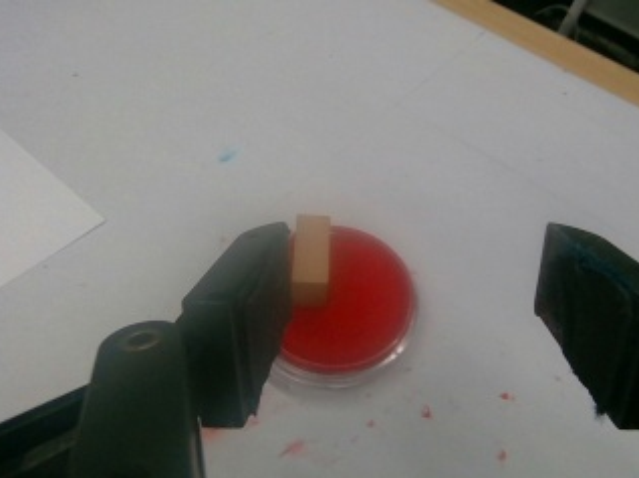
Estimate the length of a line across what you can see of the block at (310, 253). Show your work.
True size ≈ 4.0 cm
Edge pixels: (307, 306), (313, 215)
Size in the image = √((313 − 307)² + (306 − 215)²) = 91 px
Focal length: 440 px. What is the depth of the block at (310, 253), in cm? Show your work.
Distance from the camera = focal length × true size ÷ size in the image = 440 × 4.0 ÷ 91 = 19.3 cm
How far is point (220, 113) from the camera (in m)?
0.277
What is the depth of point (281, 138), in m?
0.273
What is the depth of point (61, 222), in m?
0.215
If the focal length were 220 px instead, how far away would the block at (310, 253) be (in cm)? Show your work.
Distance from the camera = focal length × true size ÷ size in the image = 220 × 4.0 ÷ 91 = 9.7 cm
